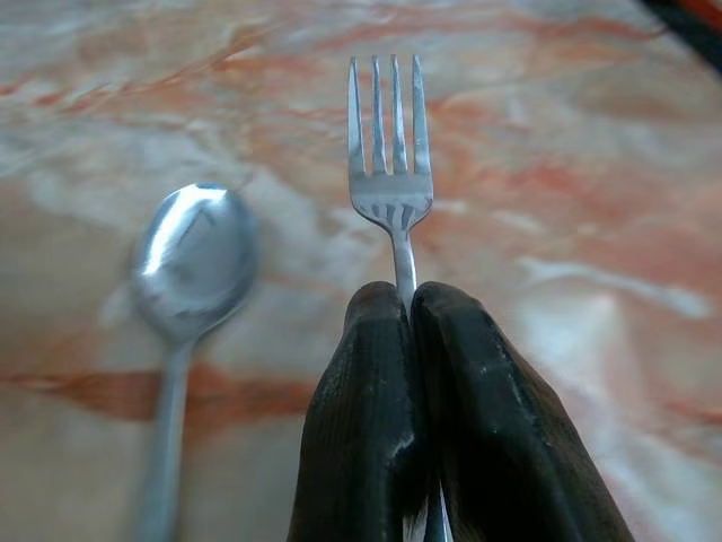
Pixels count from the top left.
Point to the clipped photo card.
I can't tell, because I don't see any clipped photo card.

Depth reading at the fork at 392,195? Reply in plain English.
It's roughly 13.5 cm from the lens.

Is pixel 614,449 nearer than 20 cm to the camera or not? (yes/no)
Yes

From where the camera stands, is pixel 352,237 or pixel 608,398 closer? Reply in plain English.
Pretty sure it's pixel 608,398.

